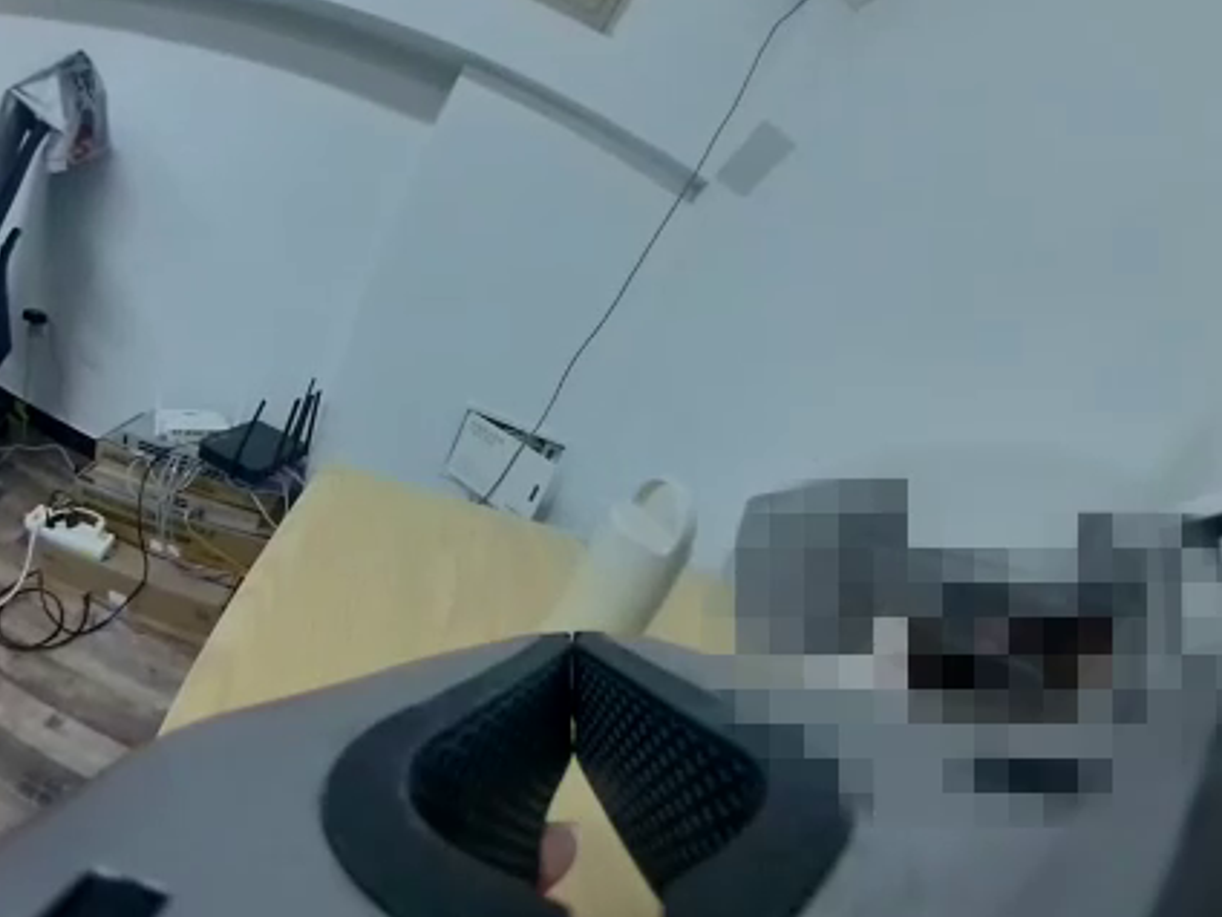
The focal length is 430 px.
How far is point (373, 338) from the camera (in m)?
1.001
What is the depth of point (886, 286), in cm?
54.5
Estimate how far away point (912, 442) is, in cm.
45.2
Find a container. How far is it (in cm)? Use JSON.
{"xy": [641, 552], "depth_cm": 24.0}
